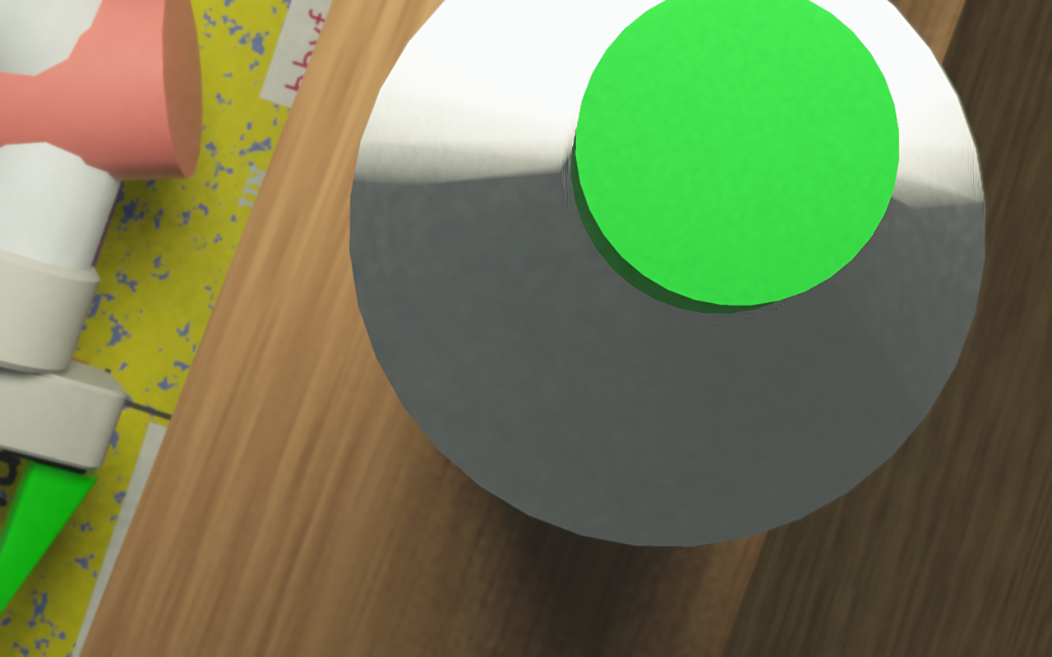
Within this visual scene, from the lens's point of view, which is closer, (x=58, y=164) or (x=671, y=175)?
(x=671, y=175)

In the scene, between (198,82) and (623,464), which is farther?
(198,82)

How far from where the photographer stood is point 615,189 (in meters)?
0.159

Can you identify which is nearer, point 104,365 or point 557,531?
point 557,531

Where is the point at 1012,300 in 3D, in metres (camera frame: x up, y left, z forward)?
(0.026, -0.462, 1.632)

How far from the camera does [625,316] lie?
0.611 ft

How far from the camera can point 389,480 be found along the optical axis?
468mm

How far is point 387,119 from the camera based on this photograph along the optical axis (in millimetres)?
232

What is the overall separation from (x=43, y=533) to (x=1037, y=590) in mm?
1141

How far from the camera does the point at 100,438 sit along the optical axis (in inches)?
27.91

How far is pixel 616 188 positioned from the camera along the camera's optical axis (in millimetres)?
159

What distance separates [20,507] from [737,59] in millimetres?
611

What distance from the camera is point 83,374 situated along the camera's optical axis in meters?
0.719

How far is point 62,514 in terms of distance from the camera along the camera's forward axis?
724 mm

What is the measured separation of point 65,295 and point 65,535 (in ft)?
0.684

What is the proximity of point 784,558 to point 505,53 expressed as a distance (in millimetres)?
1455

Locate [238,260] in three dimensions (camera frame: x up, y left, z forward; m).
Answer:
(0.019, 0.079, 0.470)
